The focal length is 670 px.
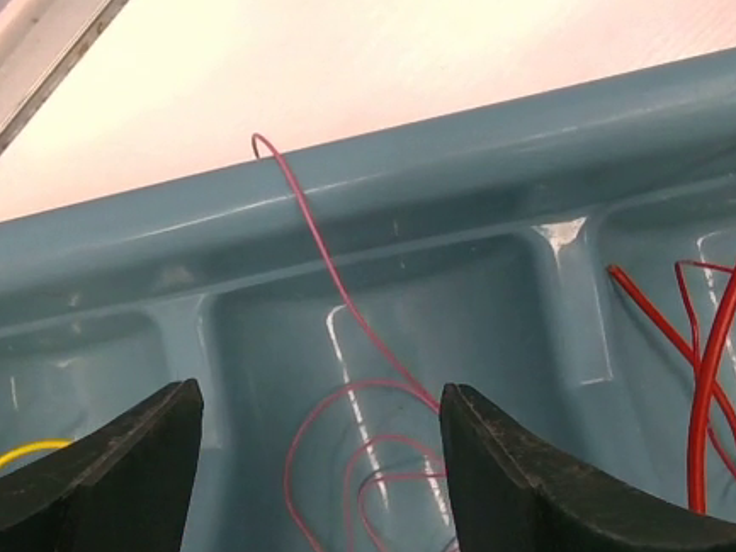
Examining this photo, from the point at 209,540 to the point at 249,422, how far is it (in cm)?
4.4

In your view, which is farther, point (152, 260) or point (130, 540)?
point (152, 260)

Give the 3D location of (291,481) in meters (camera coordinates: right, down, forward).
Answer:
(-0.028, 0.075, 0.238)

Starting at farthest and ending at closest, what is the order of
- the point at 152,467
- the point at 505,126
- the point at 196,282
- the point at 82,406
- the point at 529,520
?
the point at 82,406
the point at 196,282
the point at 505,126
the point at 152,467
the point at 529,520

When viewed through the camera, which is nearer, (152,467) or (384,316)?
(152,467)

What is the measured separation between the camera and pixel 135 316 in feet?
0.707

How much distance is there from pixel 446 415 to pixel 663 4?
0.627 feet

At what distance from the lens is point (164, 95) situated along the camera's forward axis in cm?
27.0

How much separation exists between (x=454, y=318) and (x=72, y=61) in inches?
7.49

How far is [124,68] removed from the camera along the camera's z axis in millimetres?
273

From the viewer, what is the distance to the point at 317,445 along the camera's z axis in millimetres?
243

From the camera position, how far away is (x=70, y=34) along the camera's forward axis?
0.915ft

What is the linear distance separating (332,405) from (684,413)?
0.406 ft

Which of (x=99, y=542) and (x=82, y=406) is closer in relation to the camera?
(x=99, y=542)

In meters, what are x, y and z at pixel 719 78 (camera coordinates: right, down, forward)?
(0.080, -0.044, 0.155)

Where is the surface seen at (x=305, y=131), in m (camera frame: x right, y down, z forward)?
(-0.025, -0.056, 0.262)

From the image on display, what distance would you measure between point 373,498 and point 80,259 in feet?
0.446

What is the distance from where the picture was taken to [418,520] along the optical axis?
24.1 centimetres

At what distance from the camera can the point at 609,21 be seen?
9.80 inches

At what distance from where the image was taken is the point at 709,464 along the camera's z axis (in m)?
0.230

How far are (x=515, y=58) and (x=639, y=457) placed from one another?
0.492ft

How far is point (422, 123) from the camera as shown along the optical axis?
0.539 ft

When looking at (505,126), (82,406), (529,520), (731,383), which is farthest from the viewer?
(82,406)
